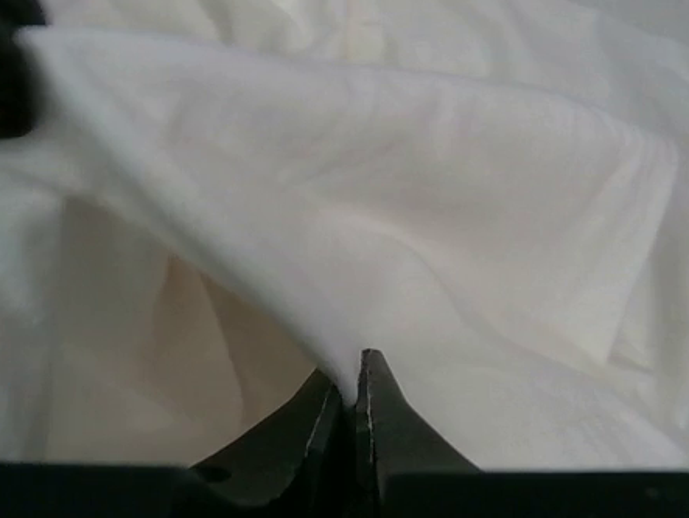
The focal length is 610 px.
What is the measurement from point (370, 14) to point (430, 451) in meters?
0.28

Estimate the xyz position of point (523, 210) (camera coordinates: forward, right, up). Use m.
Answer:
(0.232, 0.069, 0.018)

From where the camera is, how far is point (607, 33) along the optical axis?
30.2 cm

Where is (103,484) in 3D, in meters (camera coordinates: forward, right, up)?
(0.034, -0.013, -0.013)

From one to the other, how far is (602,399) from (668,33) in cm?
19.0

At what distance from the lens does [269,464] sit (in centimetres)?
8.0

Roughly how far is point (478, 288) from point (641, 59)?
0.15 meters

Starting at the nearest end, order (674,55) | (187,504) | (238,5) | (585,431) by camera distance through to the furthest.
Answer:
1. (187,504)
2. (585,431)
3. (674,55)
4. (238,5)

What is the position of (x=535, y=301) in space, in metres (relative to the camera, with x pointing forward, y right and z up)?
(0.244, 0.078, -0.017)

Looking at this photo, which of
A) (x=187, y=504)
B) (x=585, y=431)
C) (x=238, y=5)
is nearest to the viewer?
(x=187, y=504)

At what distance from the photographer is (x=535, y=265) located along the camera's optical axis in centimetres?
24.2

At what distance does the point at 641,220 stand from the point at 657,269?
0.06 metres

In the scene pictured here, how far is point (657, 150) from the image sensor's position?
0.23 metres

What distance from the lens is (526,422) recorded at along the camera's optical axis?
0.22m

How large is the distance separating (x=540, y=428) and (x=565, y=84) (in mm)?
173

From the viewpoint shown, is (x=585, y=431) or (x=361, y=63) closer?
(x=585, y=431)

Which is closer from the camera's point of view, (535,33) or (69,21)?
(535,33)

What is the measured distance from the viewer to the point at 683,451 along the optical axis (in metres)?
0.26

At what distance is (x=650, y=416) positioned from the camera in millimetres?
259

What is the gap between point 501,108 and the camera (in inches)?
8.48

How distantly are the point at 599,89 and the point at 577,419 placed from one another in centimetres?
16.5

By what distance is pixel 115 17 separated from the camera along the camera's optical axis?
0.33m

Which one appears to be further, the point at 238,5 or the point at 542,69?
the point at 238,5
